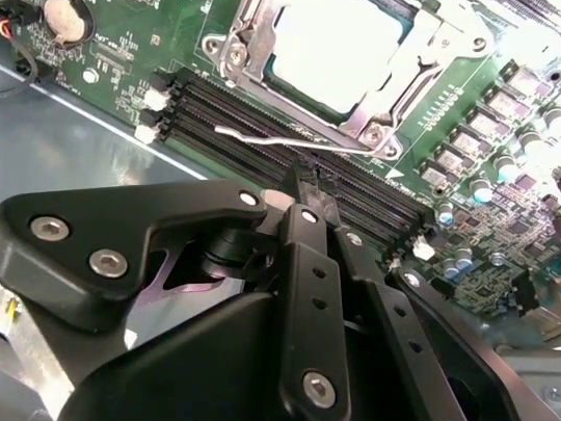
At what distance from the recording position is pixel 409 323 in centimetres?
9.0

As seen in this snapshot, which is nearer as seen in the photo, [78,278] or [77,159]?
[78,278]

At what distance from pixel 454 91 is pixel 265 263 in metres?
0.114

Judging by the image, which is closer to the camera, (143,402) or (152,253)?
(143,402)

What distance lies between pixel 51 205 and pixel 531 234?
0.210 meters

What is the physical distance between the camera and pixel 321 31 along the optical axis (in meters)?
0.162

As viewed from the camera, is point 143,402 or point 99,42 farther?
point 99,42

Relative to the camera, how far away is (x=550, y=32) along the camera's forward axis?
5.92 inches

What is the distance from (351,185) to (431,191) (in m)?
0.039

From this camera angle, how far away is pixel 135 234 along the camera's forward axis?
0.079 m

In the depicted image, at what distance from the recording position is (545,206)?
0.631ft

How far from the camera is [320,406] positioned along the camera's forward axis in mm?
60

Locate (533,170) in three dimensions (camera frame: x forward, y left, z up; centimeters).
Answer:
(18.4, -11.2, 1.8)

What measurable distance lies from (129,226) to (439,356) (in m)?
0.078

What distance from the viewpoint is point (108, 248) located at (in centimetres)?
7.3

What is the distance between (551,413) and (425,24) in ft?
0.427

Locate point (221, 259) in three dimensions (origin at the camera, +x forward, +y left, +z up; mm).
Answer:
(109, 16, -13)

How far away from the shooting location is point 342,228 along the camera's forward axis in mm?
129

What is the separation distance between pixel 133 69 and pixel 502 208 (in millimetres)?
191

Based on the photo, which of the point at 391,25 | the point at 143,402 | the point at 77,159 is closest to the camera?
the point at 143,402

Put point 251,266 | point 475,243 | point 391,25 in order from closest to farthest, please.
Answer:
1. point 251,266
2. point 391,25
3. point 475,243

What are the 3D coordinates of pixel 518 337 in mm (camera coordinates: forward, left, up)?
(218, -127, -67)

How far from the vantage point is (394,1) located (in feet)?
0.499
